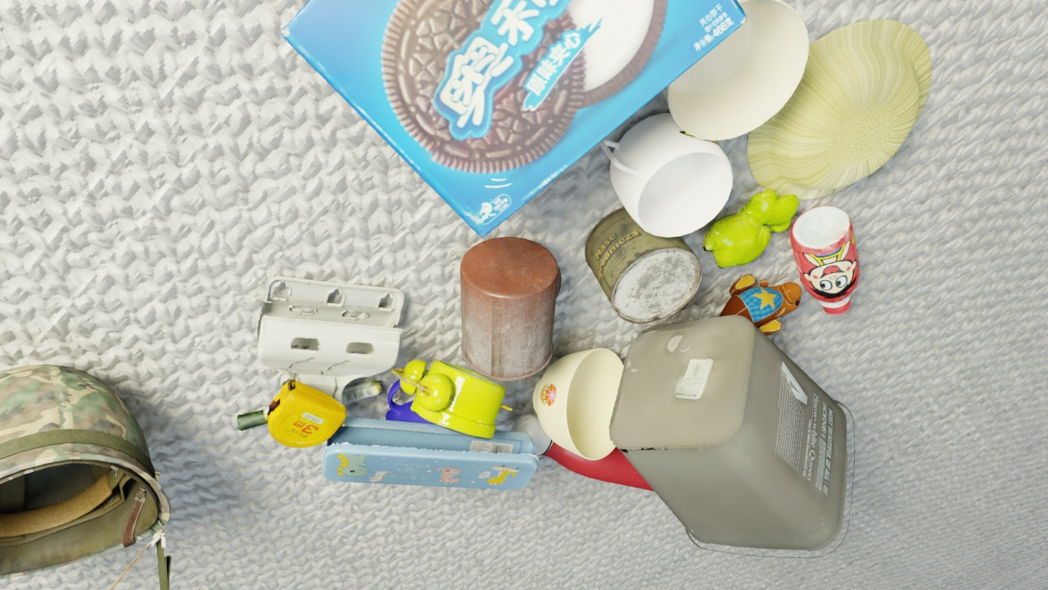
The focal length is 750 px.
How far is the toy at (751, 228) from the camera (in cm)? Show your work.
Edge pixels: (713, 255), (797, 197)
Physical span ≈ 10.2 cm
Span in the image = √((797 - 713)² + (255 - 197)²) = 102 px
Distance = focal length · physical span / span in the image = 750 · 10.2 / 102 = 75.0 cm
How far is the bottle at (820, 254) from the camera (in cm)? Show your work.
Edge pixels: (817, 206), (835, 315)
Physical span ≈ 11.7 cm
Span in the image = √((835 - 817)² + (315 - 206)²) = 110 px
Distance = focal length · physical span / span in the image = 750 · 11.7 / 110 = 79.8 cm
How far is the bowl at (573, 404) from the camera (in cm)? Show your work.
Edge pixels: (589, 349), (589, 460)
Physical span ≈ 12.1 cm
Span in the image = 460 - 349 = 111 px
Distance = focal length · physical span / span in the image = 750 · 12.1 / 111 = 81.8 cm
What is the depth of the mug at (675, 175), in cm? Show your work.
Edge pixels: (641, 120), (701, 228)
Physical span ≈ 10.7 cm
Span in the image = √((701 - 641)² + (228 - 120)²) = 124 px
Distance = focal length · physical span / span in the image = 750 · 10.7 / 124 = 64.7 cm
